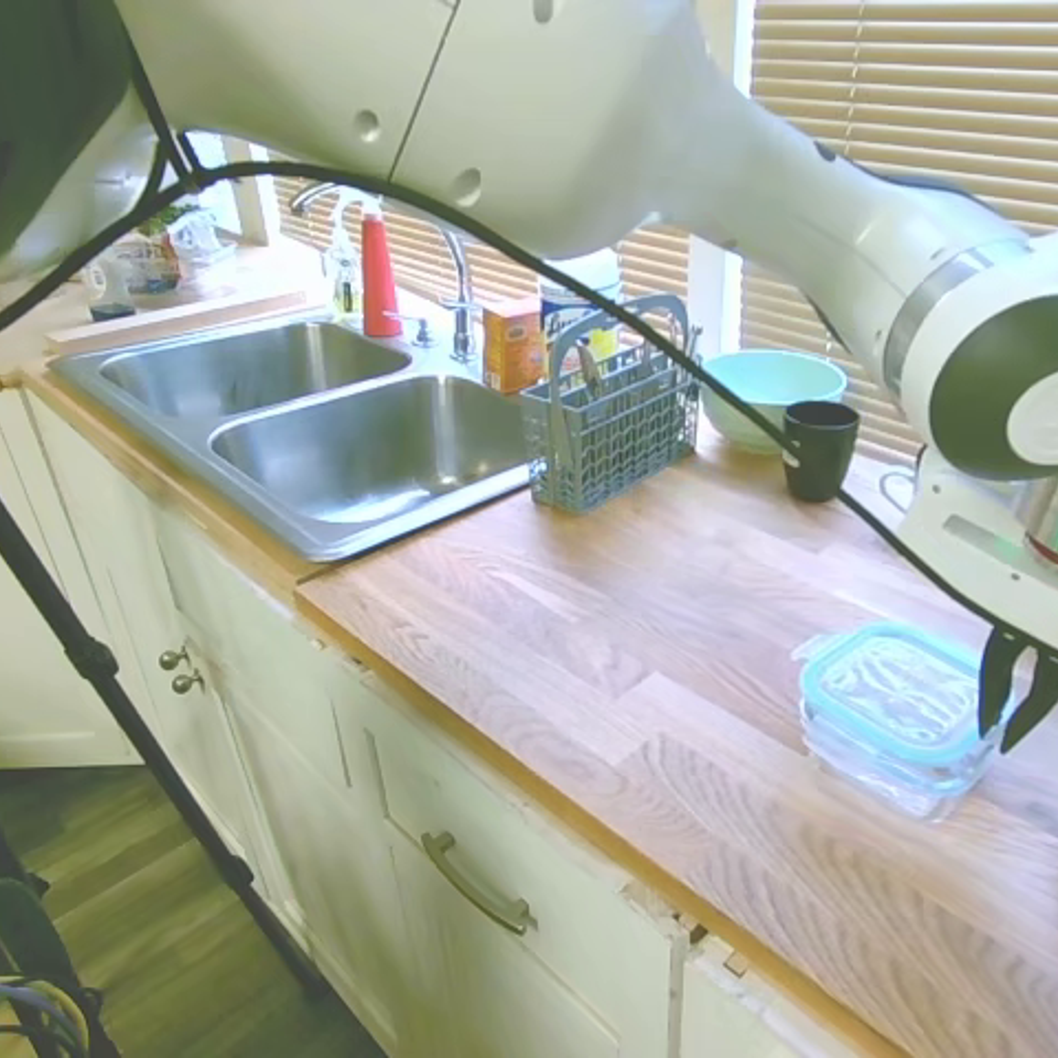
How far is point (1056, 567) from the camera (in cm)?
46.0
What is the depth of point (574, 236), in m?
0.28
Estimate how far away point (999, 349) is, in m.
0.32
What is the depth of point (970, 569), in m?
0.50
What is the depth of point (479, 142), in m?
0.24
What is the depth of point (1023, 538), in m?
0.47
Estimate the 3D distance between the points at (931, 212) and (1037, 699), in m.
0.29
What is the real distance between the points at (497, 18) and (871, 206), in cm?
23.6
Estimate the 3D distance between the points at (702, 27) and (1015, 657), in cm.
39.0
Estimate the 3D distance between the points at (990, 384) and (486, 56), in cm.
21.4
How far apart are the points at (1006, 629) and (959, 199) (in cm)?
24.7
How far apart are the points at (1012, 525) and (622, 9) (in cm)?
34.3
